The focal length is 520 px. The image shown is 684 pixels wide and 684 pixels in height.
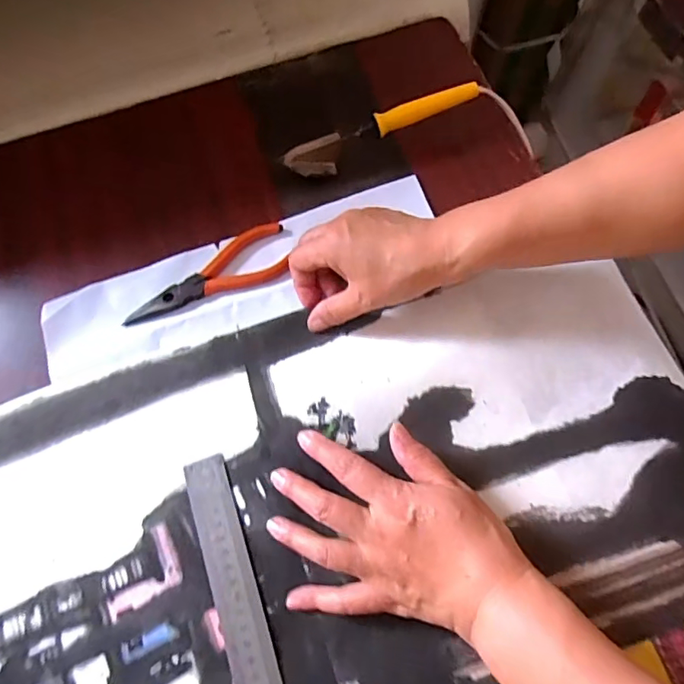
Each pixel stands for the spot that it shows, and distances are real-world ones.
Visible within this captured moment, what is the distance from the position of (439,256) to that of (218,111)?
0.312m

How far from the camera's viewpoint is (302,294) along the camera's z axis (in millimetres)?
425

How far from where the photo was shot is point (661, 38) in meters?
0.906

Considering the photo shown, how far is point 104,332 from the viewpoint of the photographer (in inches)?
16.97

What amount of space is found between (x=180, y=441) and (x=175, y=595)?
10.6 centimetres

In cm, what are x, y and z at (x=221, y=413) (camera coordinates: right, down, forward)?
(-9.3, 5.6, 40.4)

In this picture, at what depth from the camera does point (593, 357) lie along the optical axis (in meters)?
0.402

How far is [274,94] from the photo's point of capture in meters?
0.532

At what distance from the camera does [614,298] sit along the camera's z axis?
16.63 inches

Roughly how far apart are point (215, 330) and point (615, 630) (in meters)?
0.357

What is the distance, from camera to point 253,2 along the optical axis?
55.1 cm

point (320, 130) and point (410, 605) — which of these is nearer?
point (410, 605)

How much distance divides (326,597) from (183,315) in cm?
24.3

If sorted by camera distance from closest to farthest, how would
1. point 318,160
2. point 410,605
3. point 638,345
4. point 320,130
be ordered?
point 410,605 → point 638,345 → point 318,160 → point 320,130

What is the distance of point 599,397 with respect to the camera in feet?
1.297

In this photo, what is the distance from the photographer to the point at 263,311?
1.434ft

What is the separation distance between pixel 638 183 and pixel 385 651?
33.8cm

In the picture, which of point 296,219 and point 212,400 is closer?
point 212,400

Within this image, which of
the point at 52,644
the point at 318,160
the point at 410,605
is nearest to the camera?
the point at 410,605

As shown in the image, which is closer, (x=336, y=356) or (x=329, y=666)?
(x=329, y=666)

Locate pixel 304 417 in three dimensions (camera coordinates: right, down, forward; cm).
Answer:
(-2.8, 5.6, 38.9)

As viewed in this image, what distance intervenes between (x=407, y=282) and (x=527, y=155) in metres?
0.219

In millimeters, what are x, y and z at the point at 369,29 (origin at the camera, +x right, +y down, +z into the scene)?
(29, -328, 548)
